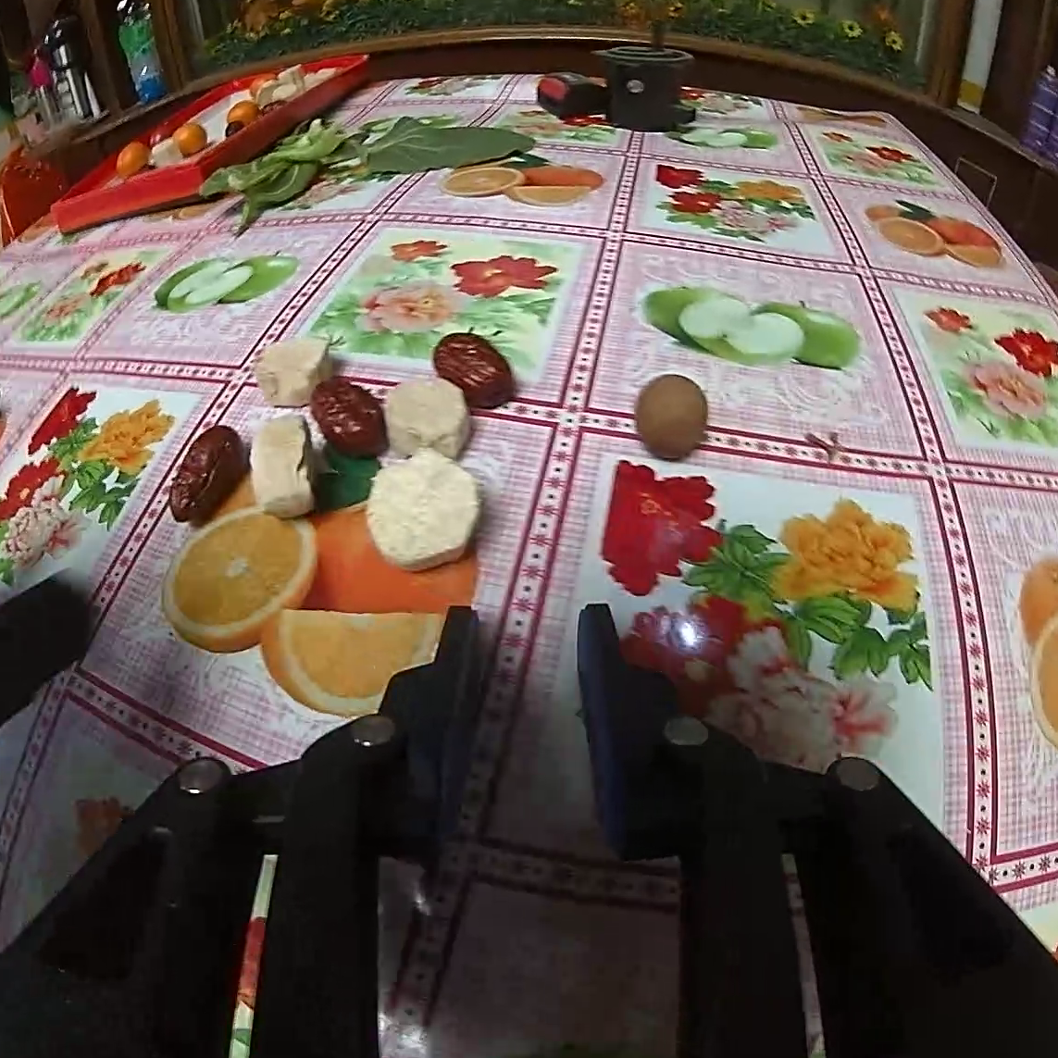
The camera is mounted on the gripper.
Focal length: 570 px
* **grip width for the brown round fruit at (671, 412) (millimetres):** 17
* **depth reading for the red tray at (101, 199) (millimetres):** 270
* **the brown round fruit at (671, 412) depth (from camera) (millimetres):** 128
